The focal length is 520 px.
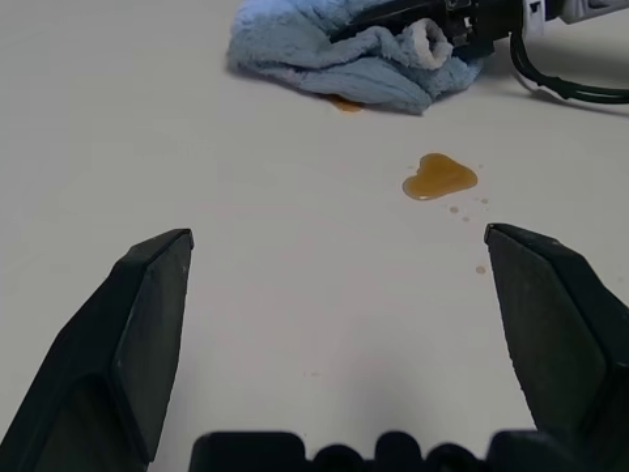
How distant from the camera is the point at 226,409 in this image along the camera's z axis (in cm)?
17.3

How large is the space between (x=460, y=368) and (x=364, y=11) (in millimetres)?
246

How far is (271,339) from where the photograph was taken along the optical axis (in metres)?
0.20

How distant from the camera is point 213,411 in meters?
0.17

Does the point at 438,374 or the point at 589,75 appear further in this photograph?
the point at 589,75

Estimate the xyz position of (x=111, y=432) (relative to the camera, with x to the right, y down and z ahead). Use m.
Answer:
(-0.032, 0.031, 0.080)

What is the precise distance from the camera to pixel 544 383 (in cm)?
9.6

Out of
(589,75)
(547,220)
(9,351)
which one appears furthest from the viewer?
(589,75)

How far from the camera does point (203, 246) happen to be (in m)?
0.23

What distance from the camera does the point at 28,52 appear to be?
34.3 cm

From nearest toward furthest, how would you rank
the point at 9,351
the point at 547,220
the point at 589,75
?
1. the point at 9,351
2. the point at 547,220
3. the point at 589,75

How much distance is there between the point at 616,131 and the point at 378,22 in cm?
16.1

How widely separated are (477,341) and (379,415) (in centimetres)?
5.1

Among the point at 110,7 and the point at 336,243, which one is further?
the point at 110,7

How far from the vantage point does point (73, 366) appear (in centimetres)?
7.5

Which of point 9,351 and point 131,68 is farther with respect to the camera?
point 131,68

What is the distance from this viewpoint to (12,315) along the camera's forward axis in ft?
0.63

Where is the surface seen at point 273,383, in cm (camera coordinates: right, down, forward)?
(-1.4, 5.2, 18.1)

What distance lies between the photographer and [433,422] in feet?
0.57

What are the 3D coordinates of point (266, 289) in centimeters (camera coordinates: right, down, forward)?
(-2.0, 2.2, 21.2)

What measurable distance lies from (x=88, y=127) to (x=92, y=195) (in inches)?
2.44

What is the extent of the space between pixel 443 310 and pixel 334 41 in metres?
0.21

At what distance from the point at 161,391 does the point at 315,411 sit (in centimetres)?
9.1
